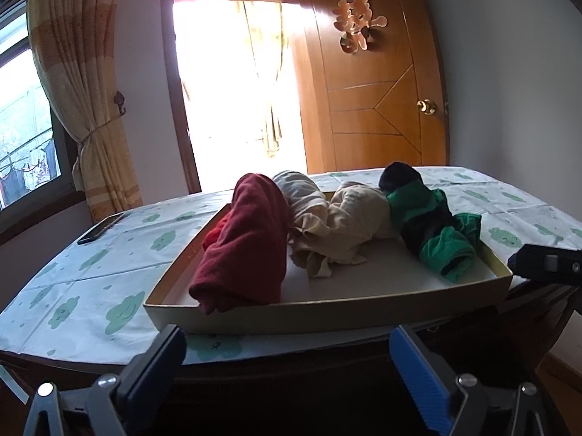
<question>How wide is the dark red garment at (242, 269) where the fingers would close on it?
[1] 55 mm
[2] 127 mm
[3] 36 mm
[4] 83 mm</question>
<answer>[1]</answer>
<question>In this picture, how far from the camera is the dark red garment at (242, 269)?
[1] 161 mm
[2] 303 mm
[3] 86 mm</question>
<answer>[1]</answer>
<question>How far is the cardboard tray from where the picture was taken?
[1] 152 mm
[2] 101 mm</question>
<answer>[1]</answer>
